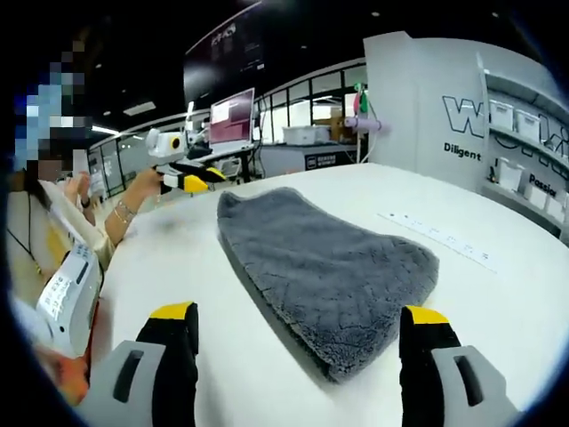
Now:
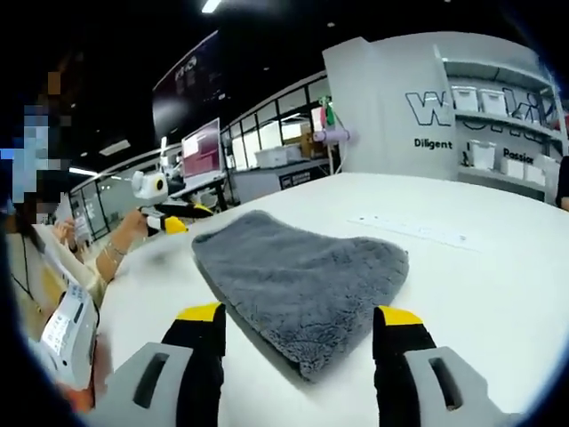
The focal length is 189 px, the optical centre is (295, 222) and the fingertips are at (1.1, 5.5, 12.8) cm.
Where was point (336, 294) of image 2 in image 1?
[376, 296]
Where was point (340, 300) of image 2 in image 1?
[381, 302]
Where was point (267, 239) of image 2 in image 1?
[298, 221]
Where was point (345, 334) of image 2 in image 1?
[382, 339]
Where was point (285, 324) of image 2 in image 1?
[323, 321]
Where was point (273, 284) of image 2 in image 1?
[306, 273]
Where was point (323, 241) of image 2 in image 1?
[358, 233]
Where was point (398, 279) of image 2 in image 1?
[430, 287]
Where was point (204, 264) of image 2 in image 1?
[228, 239]
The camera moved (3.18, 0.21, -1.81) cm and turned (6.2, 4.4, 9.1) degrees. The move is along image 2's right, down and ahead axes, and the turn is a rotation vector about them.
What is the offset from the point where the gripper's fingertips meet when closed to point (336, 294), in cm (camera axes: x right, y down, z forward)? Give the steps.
Same point in image 1: (376, 296)
Lens distortion: too large to triangulate
Estimated depth ≈ 16.1 cm
Right of the camera ≈ 3.8 cm
Down from the camera ≈ 6.6 cm
From the fingertips = (right, down, depth) - fingertips = (3.8, 6.6, 16.1) - (1.1, 5.5, 12.8) = (2.7, 1.1, 3.3) cm
Between the fingers? no
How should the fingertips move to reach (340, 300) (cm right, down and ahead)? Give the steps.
Same point in image 1: (381, 302)
Lens distortion: too large to triangulate
Estimated depth ≈ 15.3 cm
Right of the camera ≈ 4.0 cm
Down from the camera ≈ 6.9 cm
From the fingertips = (right, down, depth) - fingertips = (4.0, 6.9, 15.3) - (1.1, 5.5, 12.8) = (2.9, 1.4, 2.5) cm
Between the fingers? no
